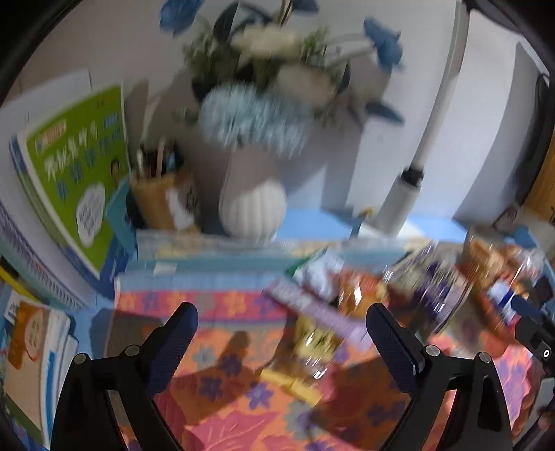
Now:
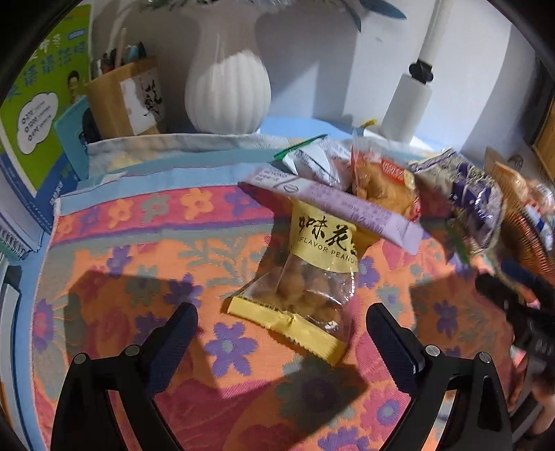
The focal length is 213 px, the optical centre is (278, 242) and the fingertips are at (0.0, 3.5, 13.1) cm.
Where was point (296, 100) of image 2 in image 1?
[307, 195]
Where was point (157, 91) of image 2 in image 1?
[194, 194]
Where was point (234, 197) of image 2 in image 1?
[260, 302]
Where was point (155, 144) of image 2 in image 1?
[195, 241]
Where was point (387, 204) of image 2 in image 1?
[359, 313]
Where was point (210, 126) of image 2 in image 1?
[240, 235]
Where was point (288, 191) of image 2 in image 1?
[295, 308]
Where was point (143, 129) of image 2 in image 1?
[184, 227]
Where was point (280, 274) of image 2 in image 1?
[288, 358]
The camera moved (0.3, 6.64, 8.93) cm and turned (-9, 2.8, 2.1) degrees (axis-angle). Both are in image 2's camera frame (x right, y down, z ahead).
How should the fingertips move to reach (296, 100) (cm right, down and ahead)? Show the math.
In image 1: (307, 195)
Lens distortion: too large to triangulate
Estimated depth: about 25.1 cm
Right of the camera: about 2.6 cm
Down from the camera: about -20.2 cm
From the fingertips = (right, down, depth) - fingertips = (2.6, -20.2, 25.1) - (0.0, 3.5, 13.1) = (2.6, -23.7, 12.0) cm
Between the fingers? no
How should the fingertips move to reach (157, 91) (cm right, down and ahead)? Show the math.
In image 1: (194, 194)
Lens distortion: too large to triangulate
Estimated depth: about 16.6 cm
Right of the camera: about -13.7 cm
Down from the camera: about -17.1 cm
From the fingertips = (right, down, depth) - fingertips = (-13.7, -17.1, 16.6) - (0.0, 3.5, 13.1) = (-13.7, -20.6, 3.5) cm
Between the fingers? no
